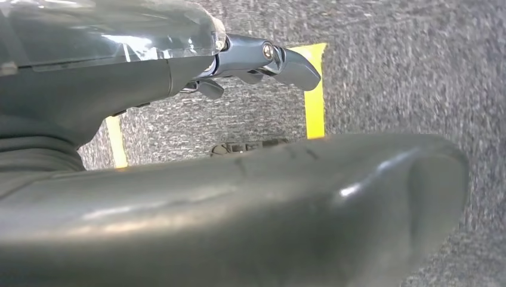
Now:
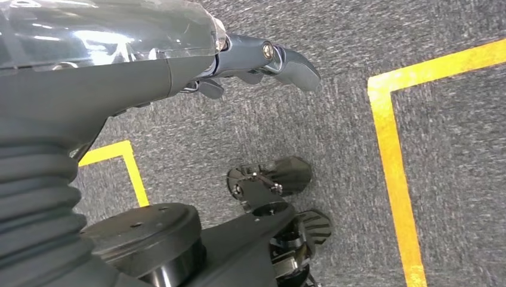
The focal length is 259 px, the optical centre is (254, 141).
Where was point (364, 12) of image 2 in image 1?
out of view
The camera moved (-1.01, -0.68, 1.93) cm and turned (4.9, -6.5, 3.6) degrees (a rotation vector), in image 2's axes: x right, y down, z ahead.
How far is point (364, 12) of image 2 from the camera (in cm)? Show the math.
In image 1: out of view, so can't triangulate
Estimated depth ≈ 30.0 cm
